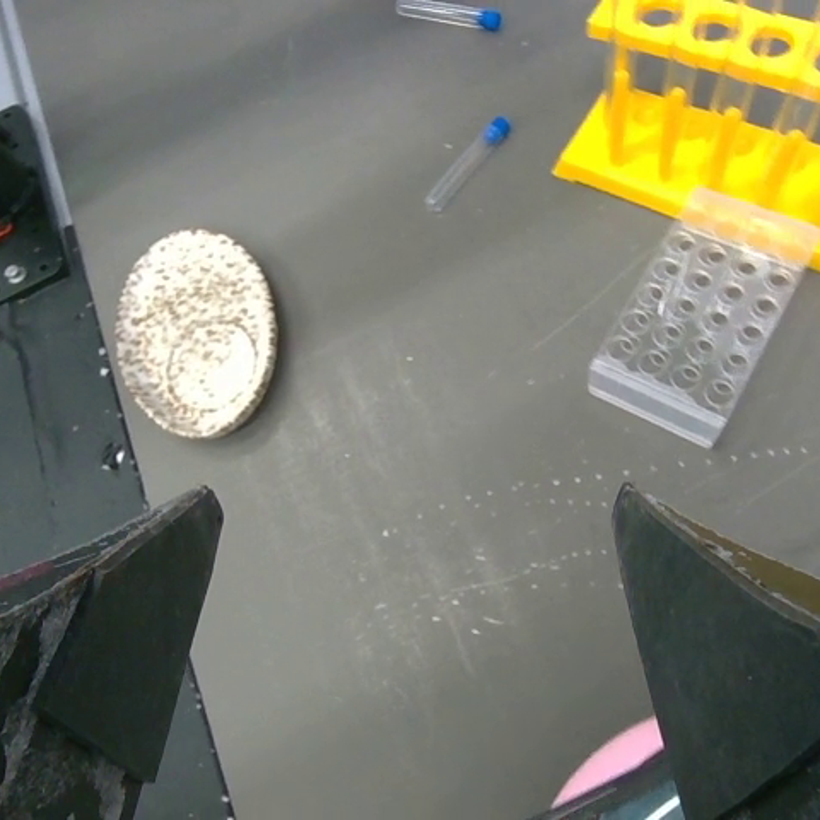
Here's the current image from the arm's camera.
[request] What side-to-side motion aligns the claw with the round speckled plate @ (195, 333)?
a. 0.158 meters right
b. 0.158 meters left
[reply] b.
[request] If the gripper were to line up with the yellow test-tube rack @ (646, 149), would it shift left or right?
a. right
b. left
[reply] a.
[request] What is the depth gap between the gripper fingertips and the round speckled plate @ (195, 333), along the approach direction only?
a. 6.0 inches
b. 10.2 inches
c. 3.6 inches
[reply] b.
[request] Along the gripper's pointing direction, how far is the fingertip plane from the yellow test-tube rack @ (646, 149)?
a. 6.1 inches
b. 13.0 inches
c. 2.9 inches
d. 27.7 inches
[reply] b.
